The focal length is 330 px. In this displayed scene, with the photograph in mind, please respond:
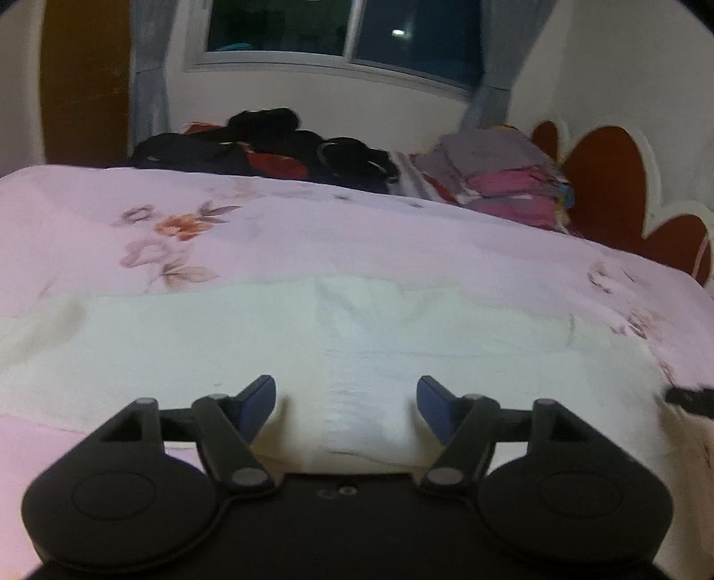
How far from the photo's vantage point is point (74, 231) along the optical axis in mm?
273

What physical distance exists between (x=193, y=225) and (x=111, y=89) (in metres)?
2.011

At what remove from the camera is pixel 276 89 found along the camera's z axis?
150.7 centimetres

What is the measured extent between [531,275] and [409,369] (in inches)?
9.75

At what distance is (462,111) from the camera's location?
1616 millimetres

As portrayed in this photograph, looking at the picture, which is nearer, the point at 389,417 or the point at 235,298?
the point at 389,417

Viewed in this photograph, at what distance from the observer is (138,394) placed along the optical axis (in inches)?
6.91

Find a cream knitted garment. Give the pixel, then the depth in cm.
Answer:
(312, 339), 23.7 cm

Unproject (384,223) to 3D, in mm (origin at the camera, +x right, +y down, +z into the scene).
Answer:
(43, -95, 389)

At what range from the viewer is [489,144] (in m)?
1.361

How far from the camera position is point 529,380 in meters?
0.239

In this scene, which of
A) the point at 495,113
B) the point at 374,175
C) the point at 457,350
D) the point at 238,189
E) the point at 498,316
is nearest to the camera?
the point at 457,350

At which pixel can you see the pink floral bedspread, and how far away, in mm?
[312,231], 346 mm

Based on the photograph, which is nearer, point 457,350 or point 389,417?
point 389,417

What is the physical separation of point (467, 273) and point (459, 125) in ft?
5.733

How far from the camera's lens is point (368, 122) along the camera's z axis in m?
1.661

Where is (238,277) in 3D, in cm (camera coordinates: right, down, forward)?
(-9.4, -2.2, 27.3)

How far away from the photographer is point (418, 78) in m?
1.527

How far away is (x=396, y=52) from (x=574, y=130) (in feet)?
3.451
